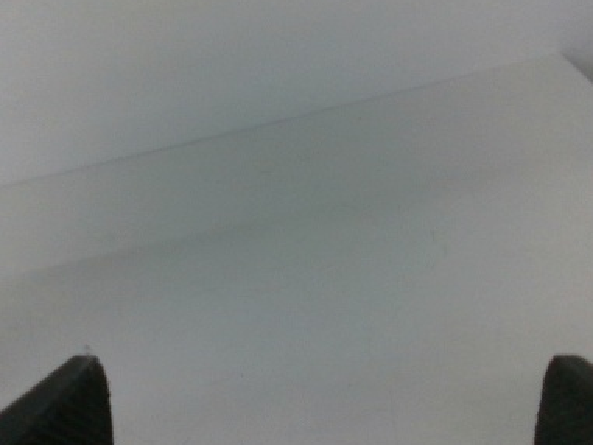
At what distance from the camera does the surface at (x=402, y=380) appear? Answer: about 33.7 centimetres
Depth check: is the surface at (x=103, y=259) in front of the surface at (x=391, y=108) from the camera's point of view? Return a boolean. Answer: true
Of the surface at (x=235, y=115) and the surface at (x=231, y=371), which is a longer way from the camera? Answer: the surface at (x=235, y=115)
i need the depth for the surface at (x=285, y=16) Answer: about 59.3 centimetres
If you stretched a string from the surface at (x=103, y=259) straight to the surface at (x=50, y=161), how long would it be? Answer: about 18.9 centimetres
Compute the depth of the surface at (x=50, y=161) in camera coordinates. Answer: about 64.8 centimetres
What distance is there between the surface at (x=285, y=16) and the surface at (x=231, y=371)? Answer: about 33.7 centimetres
